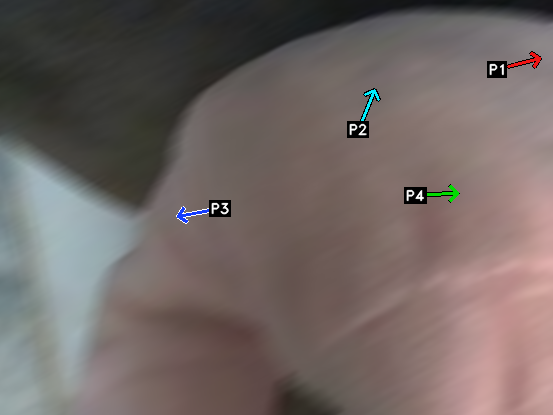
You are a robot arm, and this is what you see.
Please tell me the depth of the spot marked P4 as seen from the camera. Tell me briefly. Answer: It's about 62 millimeters away.
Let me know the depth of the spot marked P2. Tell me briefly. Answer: Close to 84 millimeters.
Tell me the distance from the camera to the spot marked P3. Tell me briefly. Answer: The spot marked P3 sits about 117 millimeters away.
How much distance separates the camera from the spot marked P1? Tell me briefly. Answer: That's 95 millimeters.
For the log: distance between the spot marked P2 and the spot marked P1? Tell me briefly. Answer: Around 24 millimeters, point to point.
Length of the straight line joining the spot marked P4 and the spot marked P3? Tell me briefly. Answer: approx 61 millimeters
